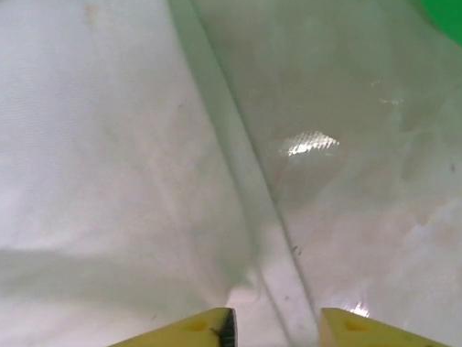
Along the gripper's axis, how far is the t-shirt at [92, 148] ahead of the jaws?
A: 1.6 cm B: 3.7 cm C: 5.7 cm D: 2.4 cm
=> B
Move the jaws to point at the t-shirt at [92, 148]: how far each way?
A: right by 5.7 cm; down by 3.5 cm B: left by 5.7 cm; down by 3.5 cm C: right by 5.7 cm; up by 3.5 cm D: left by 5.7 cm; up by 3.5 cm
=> D
